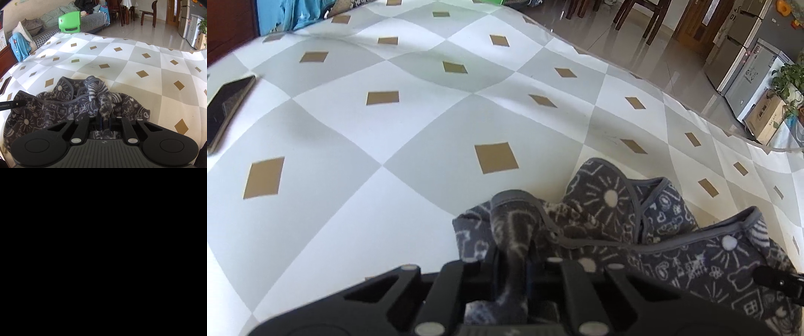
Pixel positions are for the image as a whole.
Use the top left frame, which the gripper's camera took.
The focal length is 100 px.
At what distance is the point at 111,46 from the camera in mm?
557

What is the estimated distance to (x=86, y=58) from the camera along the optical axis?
500mm

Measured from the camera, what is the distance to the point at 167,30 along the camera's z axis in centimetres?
178.7

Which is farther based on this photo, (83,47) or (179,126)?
(83,47)

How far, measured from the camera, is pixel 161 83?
31.4 cm

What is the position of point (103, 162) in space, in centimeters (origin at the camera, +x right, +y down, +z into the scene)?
(-0.1, 3.8, 3.9)

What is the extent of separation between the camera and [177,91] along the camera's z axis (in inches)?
10.96

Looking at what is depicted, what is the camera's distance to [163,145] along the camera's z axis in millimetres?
46

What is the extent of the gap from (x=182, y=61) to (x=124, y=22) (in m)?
2.148

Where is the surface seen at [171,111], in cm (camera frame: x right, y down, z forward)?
(19.9, 6.7, 23.0)

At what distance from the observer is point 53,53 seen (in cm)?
59.6

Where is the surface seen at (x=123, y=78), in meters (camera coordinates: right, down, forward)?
(0.070, -0.041, 0.343)

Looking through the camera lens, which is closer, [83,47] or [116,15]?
[83,47]

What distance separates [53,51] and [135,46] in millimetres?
576

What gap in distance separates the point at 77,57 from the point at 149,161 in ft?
1.820

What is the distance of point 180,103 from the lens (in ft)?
0.798

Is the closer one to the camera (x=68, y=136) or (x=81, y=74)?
(x=68, y=136)

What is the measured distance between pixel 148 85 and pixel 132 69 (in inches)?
4.45

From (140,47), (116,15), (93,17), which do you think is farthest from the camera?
(116,15)

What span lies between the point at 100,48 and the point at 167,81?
431 millimetres

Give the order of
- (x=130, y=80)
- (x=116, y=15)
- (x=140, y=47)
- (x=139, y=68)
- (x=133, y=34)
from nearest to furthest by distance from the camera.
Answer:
(x=130, y=80) → (x=139, y=68) → (x=140, y=47) → (x=133, y=34) → (x=116, y=15)

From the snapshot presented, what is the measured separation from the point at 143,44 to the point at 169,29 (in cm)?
259.7

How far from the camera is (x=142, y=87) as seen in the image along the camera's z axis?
0.988ft
